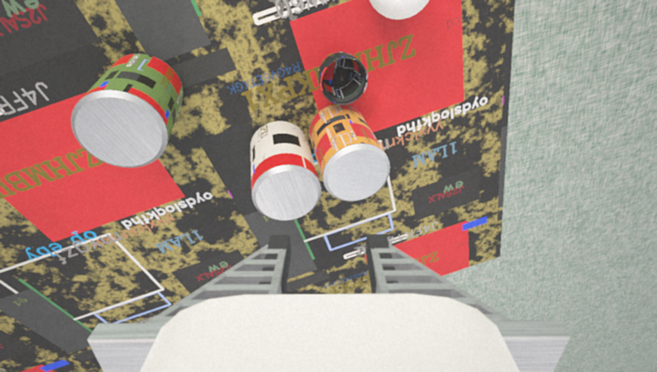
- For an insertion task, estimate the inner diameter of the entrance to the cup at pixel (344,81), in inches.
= 2.0
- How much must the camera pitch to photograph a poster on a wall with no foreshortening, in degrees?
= 52
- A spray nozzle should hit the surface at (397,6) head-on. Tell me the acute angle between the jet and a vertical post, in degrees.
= 39
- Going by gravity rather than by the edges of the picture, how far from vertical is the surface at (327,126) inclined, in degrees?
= 0
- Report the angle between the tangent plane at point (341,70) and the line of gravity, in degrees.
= 90
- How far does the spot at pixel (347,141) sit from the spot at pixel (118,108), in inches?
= 8.1
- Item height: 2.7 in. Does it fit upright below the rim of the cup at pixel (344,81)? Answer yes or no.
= No.
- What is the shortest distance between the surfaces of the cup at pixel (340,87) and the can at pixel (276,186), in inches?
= 2.2
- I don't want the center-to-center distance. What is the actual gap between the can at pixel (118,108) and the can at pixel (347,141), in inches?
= 6.0
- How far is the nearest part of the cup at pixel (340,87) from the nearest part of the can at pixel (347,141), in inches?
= 0.5
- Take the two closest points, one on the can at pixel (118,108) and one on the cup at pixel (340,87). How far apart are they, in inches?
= 5.9
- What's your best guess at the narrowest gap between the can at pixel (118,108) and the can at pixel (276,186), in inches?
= 3.5
